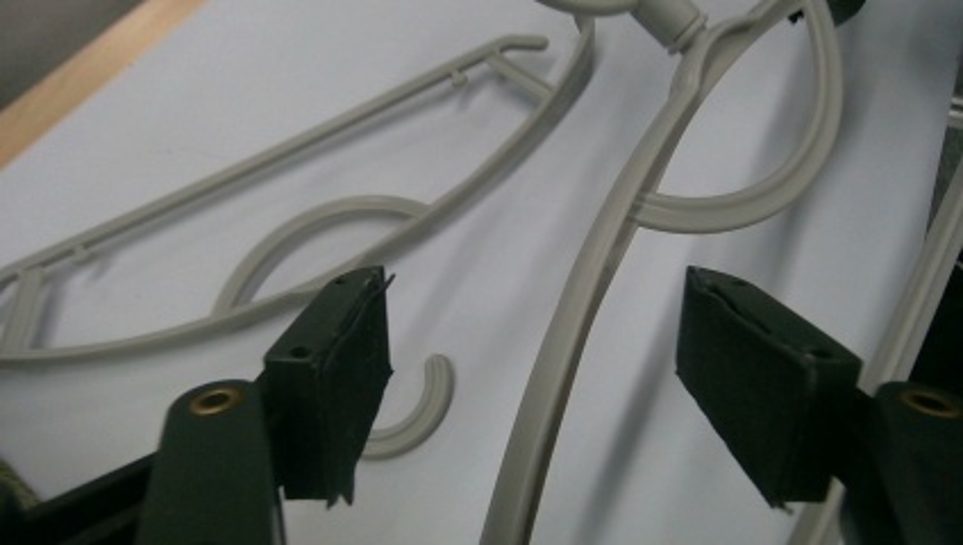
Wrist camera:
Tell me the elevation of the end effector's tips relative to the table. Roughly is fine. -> 108 millimeters
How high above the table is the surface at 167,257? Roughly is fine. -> 0 millimeters
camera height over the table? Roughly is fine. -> 212 millimeters
